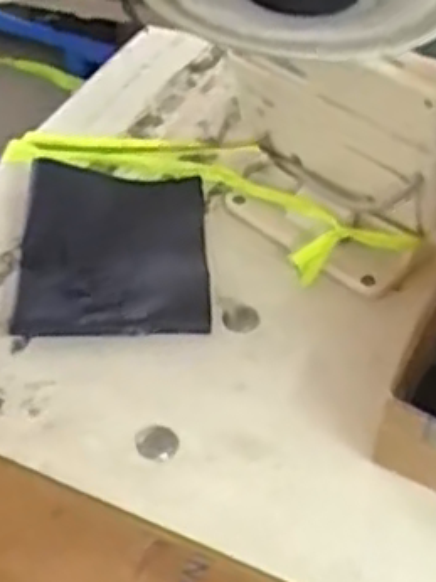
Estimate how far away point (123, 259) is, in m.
0.681
